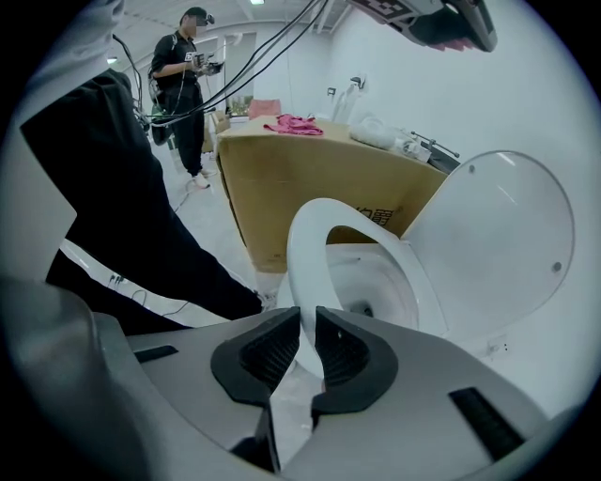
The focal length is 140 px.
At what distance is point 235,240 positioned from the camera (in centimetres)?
86.5

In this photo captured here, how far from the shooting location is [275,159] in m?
0.323

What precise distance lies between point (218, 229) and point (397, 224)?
3.475 ft

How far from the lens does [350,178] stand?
0.376m

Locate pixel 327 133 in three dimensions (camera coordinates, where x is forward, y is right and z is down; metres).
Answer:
(0.407, 0.074, -0.352)

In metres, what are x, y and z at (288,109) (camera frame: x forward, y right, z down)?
(2.547, -0.368, -2.950)

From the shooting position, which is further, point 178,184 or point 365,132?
point 178,184

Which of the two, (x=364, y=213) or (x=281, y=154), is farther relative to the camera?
(x=364, y=213)

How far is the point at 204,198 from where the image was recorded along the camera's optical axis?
109.8 cm

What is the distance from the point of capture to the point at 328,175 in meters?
0.367

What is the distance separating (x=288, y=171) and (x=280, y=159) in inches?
1.56

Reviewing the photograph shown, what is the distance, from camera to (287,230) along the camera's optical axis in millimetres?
522

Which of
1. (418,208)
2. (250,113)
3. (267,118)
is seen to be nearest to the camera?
(418,208)

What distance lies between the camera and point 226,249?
82.0 cm

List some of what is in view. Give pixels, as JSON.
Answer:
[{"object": "seat", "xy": [305, 249]}, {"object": "lid", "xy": [498, 235]}]

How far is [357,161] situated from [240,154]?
0.299 m

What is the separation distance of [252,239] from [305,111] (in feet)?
11.317

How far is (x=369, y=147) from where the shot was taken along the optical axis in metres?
0.311
